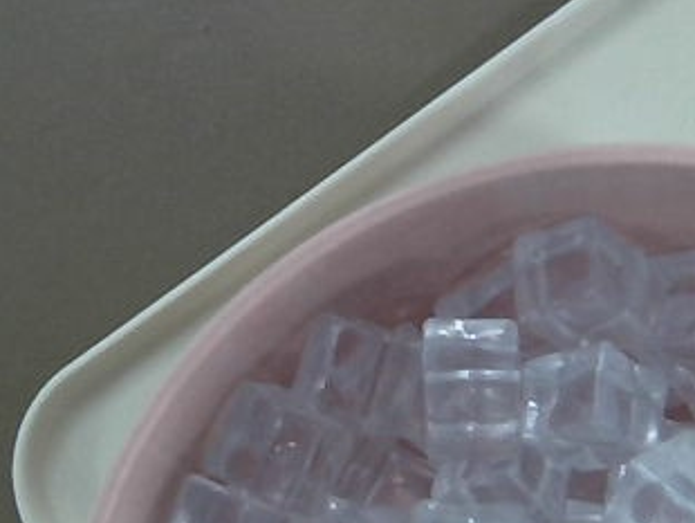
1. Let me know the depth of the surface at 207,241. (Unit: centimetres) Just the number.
28.1
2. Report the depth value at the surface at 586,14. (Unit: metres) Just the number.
0.278
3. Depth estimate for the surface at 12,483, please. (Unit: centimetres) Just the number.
27.9
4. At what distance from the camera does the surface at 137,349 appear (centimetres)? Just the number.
27.5
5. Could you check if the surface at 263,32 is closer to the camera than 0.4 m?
Yes.
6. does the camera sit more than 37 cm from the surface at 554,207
No.
